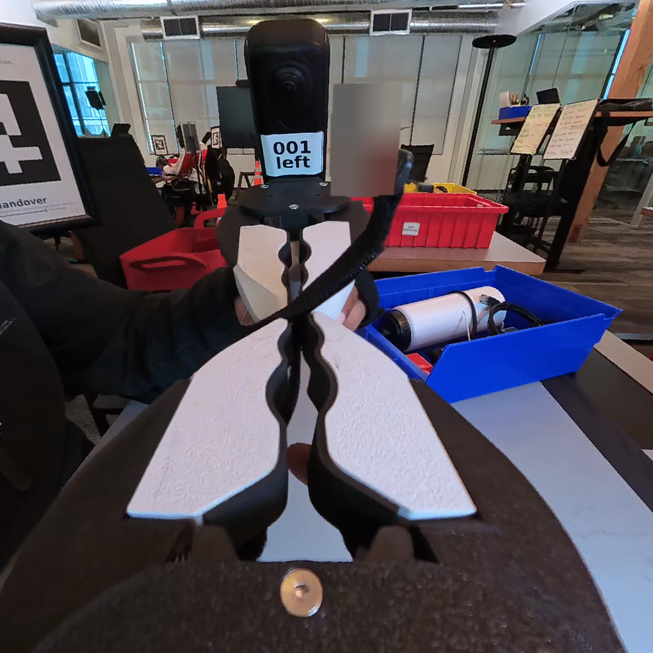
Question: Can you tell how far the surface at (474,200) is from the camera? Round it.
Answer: 1.08 m

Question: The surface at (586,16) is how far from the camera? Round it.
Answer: 5.25 m

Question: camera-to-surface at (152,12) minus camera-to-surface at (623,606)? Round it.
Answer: 4.68 m

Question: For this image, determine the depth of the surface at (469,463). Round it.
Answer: 0.07 m

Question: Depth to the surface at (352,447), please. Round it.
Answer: 0.07 m

